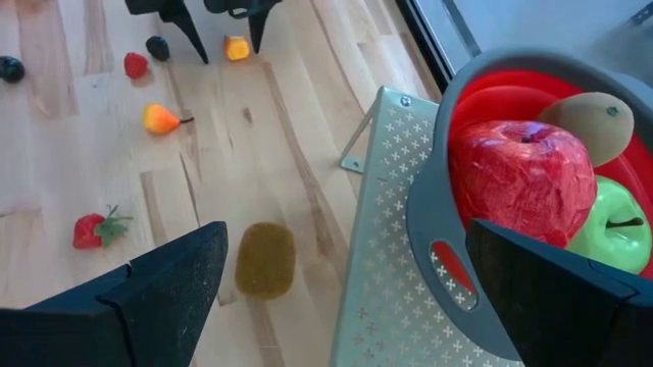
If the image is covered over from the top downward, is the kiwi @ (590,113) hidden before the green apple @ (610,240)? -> Yes
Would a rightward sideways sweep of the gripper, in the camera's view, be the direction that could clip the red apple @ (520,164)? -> Yes
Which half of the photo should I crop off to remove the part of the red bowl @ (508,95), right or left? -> Right
